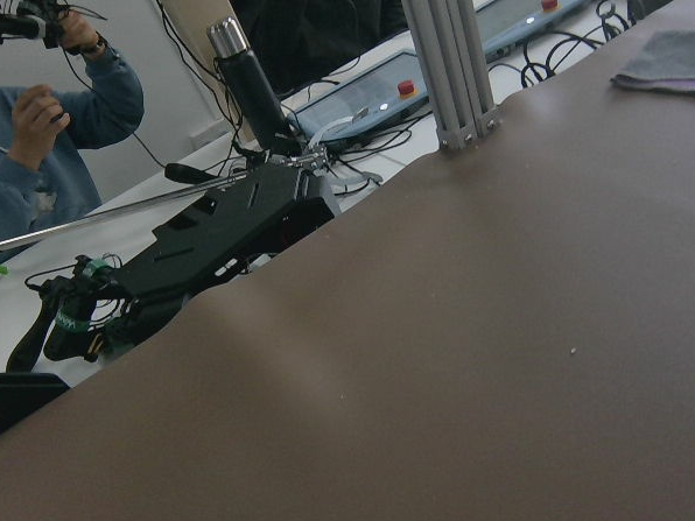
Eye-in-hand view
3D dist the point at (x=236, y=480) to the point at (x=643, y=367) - 28.1cm.
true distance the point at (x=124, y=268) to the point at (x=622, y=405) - 60.9cm.
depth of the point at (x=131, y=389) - 51.4cm.
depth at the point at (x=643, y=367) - 33.6cm.
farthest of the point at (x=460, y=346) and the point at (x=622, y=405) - The point at (x=460, y=346).
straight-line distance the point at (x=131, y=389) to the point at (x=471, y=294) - 33.0cm.
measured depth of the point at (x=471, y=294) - 44.4cm.
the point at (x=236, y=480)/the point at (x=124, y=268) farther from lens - The point at (x=124, y=268).
